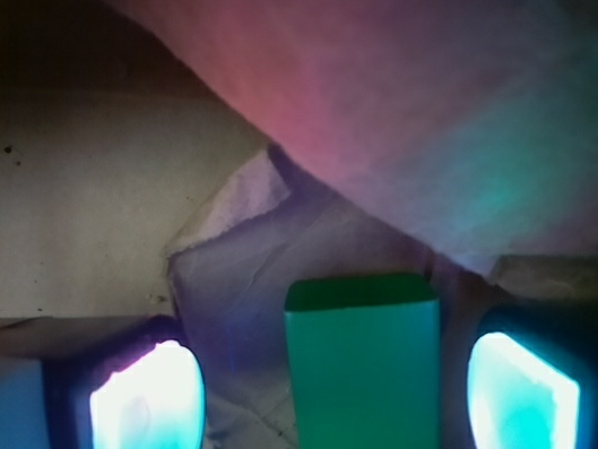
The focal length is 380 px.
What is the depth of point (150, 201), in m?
0.088
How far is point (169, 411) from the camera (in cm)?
6.8
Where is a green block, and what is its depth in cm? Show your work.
Location: (362, 335)
Edge pixels: (292, 374), (439, 374)
Apparent size = 439 − 292 = 147 px
Actual size ≈ 2.8 cm
Distance from the camera = focal length × actual size / apparent size = 380 × 2.8 / 147 = 7.2 cm
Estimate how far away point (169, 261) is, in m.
0.088
